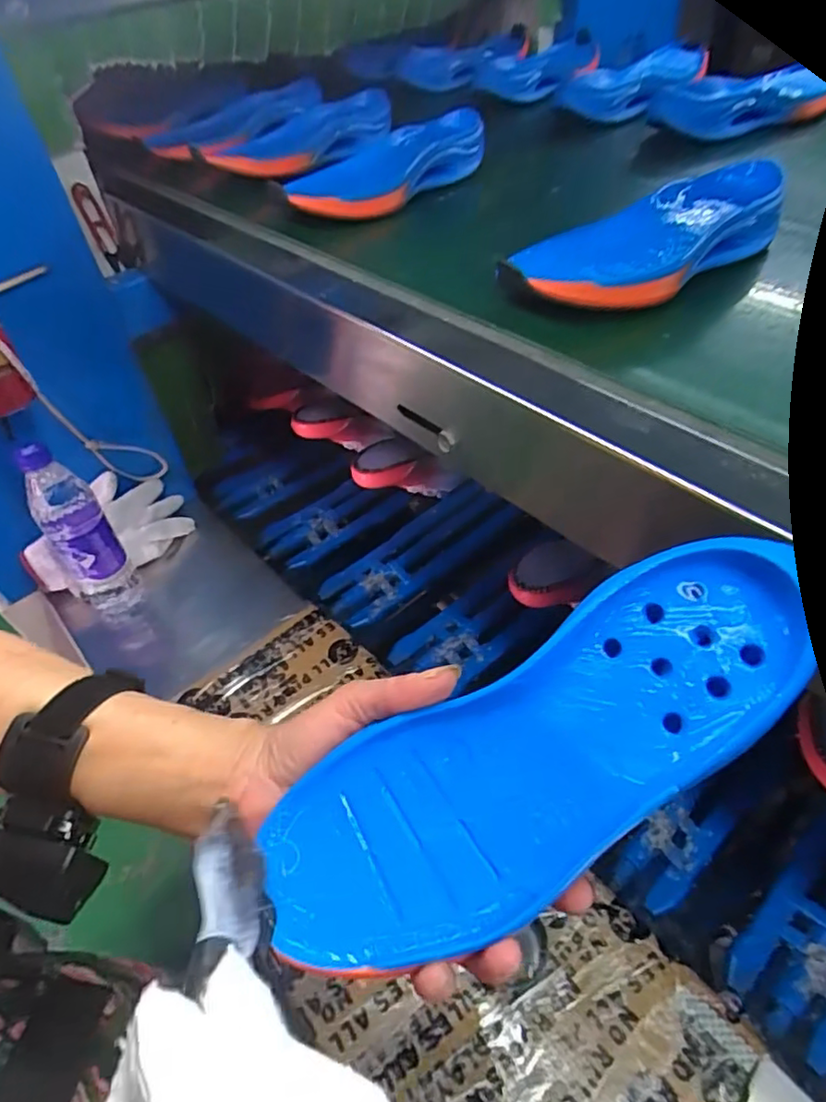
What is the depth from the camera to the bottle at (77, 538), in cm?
69.1
